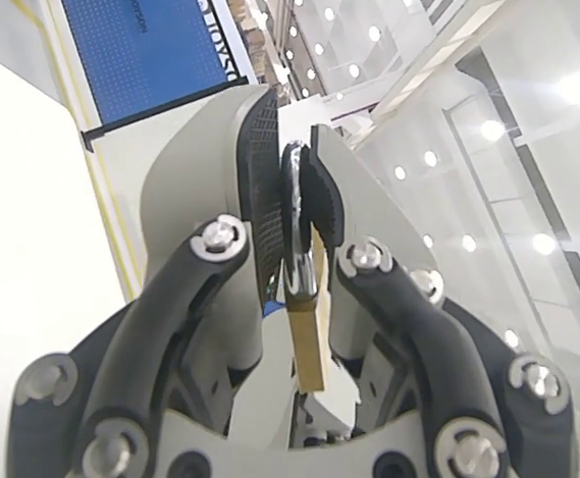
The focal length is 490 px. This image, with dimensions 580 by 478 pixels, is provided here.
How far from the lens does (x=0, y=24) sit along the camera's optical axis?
2.30 metres

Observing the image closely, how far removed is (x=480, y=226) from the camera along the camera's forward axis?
9.17m

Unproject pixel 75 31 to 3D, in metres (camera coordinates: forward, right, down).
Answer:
(3.147, -1.479, -1.403)

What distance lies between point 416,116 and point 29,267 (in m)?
9.46

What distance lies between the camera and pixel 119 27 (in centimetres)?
316.4

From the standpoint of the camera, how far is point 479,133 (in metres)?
8.54

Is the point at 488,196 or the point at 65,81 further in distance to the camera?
the point at 488,196

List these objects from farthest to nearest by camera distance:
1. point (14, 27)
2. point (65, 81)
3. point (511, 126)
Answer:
point (511, 126), point (65, 81), point (14, 27)

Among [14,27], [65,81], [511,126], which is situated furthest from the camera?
[511,126]

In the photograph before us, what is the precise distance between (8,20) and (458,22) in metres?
6.80

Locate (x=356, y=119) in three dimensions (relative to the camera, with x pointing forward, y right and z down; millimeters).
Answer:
(9403, 1312, -2329)

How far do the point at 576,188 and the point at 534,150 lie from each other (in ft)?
3.10

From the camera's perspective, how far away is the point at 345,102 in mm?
8953

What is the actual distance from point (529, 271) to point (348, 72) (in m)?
4.98

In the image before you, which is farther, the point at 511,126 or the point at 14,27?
the point at 511,126

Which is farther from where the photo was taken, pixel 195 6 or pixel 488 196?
pixel 488 196

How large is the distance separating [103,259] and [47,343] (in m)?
0.24

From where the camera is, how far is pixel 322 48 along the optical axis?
29.833 ft

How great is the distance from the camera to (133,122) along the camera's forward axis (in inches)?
127.33

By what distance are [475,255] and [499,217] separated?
925 millimetres

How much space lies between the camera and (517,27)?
7.52 meters

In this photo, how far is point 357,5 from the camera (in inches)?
336.25

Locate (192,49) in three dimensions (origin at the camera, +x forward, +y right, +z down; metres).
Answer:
(3.209, -0.682, -1.294)
